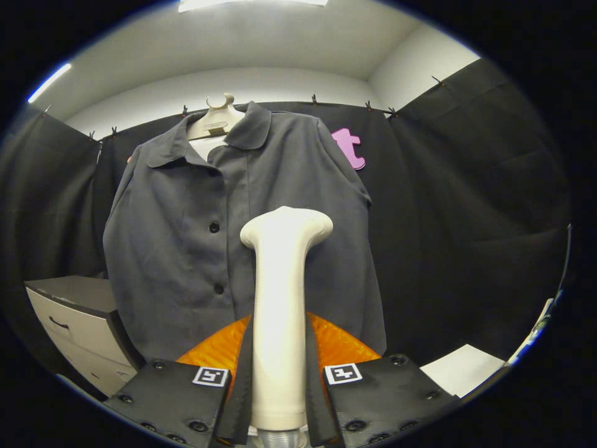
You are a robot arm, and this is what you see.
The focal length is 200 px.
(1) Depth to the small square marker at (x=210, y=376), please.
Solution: approximately 5.3 cm
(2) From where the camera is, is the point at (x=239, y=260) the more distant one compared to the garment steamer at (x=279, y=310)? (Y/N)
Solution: Y
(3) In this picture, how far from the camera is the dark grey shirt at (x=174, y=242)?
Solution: approximately 25.7 cm
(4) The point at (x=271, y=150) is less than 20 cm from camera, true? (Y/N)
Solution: N
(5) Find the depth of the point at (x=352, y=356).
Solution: approximately 7.9 cm
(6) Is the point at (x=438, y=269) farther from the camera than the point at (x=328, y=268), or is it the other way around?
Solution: the point at (x=438, y=269)
